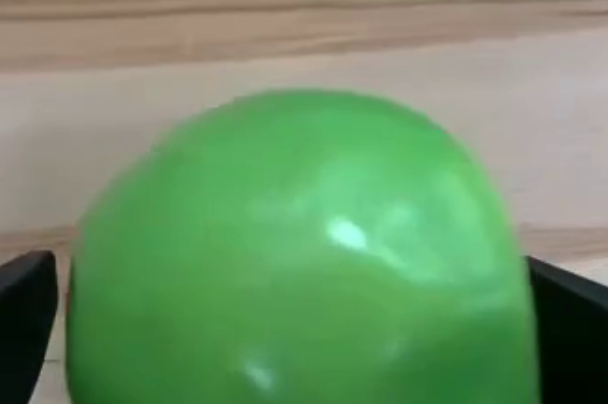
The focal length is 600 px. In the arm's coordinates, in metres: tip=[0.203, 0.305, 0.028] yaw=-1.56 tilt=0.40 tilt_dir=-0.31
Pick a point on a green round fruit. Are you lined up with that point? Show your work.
Green round fruit: pixel (299, 306)
Where the gripper would land: (292, 283)
Error right in the picture ≈ -0.007 m
Error up in the picture ≈ 0.002 m
Picture right, in the arm's axes = (cos(yaw), sin(yaw)) = (cos(-1.56), sin(-1.56)) = (0.011, -1.000)
Picture up, in the arm's axes = (-sin(yaw), cos(yaw)) = (1.000, 0.011)
Move = error right * picture right + error up * picture up = -0.007 * (0.011, -1.000) + 0.002 * (1.000, 0.011) = (0.002, 0.007) m
New position = tip + move = (0.203, 0.305) + (0.002, 0.007) = (0.205, 0.312) m
Length of the move = sqrt(0.002^2 + 0.007^2) = 0.007 m
Lined up (within 0.02 m)? 0.007 < 0.02, so yes
